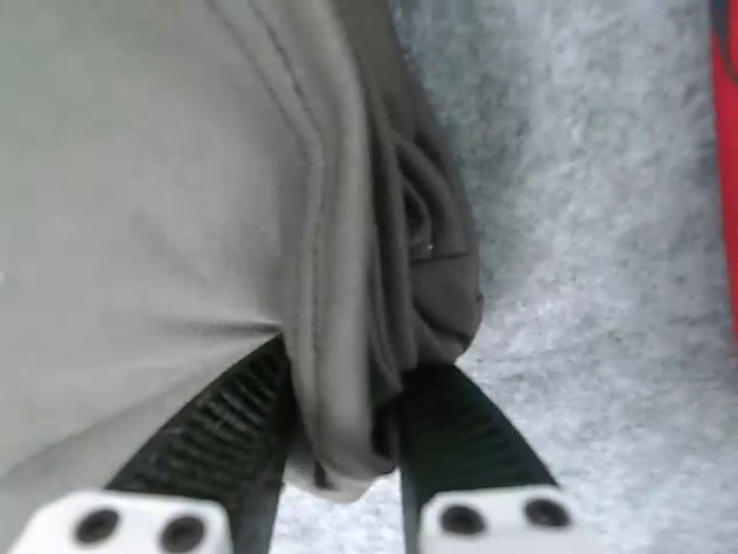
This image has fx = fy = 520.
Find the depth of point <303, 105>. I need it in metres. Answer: 0.090 m
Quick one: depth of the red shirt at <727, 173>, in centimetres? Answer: 9.3 cm
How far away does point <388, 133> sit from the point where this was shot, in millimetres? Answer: 89 mm
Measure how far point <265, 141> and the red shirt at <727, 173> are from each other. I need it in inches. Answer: 3.3 in
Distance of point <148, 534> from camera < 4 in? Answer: yes
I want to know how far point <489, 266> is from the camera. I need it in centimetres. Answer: 11.0 cm
